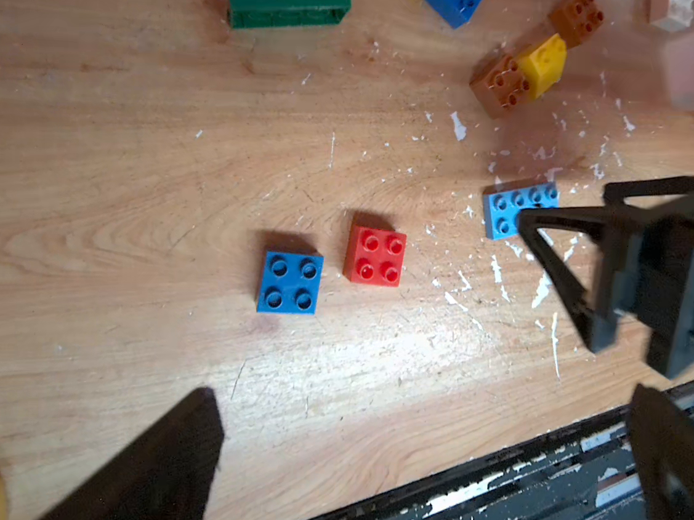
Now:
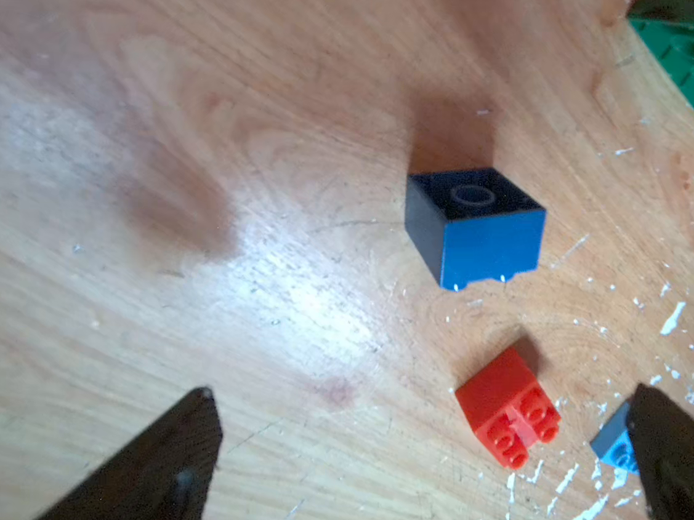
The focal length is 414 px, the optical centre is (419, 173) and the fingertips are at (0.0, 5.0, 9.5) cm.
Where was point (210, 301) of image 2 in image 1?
[146, 327]
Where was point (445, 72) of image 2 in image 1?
[160, 135]
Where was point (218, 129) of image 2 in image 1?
[75, 249]
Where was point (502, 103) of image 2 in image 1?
[205, 120]
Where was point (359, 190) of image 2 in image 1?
[171, 219]
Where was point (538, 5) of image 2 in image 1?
[176, 67]
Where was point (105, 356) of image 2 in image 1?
[116, 390]
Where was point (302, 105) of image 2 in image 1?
[104, 207]
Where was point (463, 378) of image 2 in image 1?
[340, 263]
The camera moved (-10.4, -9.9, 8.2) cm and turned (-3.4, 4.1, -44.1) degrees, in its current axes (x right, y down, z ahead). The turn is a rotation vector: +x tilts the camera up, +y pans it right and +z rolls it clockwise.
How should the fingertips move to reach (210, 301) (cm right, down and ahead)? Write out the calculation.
Same point in image 1: (146, 327)
Lens distortion: small
With the camera's turn undone = (146, 327) rotated by (3.4, -4.1, 44.1) degrees = (81, 55)
Shift in y = 55 - 301 = -246 px
Pixels from centre = 55 - 173 = -118 px
Depth = (focal length * move down - pixels from centre * move ahead) / shift = (414 * (-9.9) - (-118) * 8.2) / (-246) = (-4098.6 - (-967.6)) / (-246) = -3131 / (-246) = 12.7 cm
Right of the camera ~ -6.4 cm
Down from the camera ~ 3.7 cm
From the fingertips = (right, down, depth) - fingertips = (-6.4, 3.7, 12.7) - (0.0, 5.0, 9.5) = (-6.4, -1.3, 3.2) cm
Would the fingertips close on that exact spot? no
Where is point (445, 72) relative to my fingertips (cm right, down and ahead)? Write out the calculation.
Same point in image 1: (160, 135)
Lens distortion: small
With the camera's turn undone = (160, 135) rotated by (3.4, -4.1, 44.1) degrees = (231, -82)
Shift in x = 231 - 445 = -214 px
Pixels from centre = 231 - 419 = -188 px
Depth = (focal length * move right - pixels from centre * move ahead) / shift = (414 * (-10.4) - (-188) * 8.2) / (-214) = (-4305.6 - (-1541.6)) / (-214) = -2764 / (-214) = 12.9 cm
Right of the camera ~ 0.8 cm
Down from the camera ~ -2.9 cm
From the fingertips = (right, down, depth) - fingertips = (0.8, -2.9, 12.9) - (0.0, 5.0, 9.5) = (0.8, -7.9, 3.4) cm
Would the fingertips close on that exact spot? no
